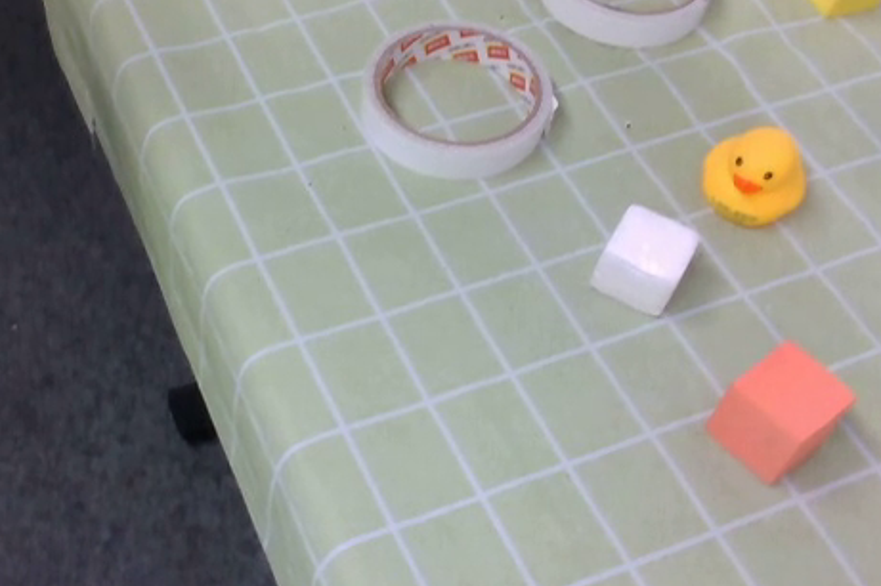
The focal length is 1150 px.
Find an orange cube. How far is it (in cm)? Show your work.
Pixel: (780, 407)
Edge pixels: (738, 458), (820, 362)
Apparent span = √((820 - 738)² + (458 - 362)²) = 126 px
Actual span ≈ 5.0 cm
Distance from the camera = focal length × actual span / apparent span = 1150 × 5.0 / 126 = 45.6 cm
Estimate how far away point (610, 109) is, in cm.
59.0
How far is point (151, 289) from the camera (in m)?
1.361
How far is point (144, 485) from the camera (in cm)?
122.2
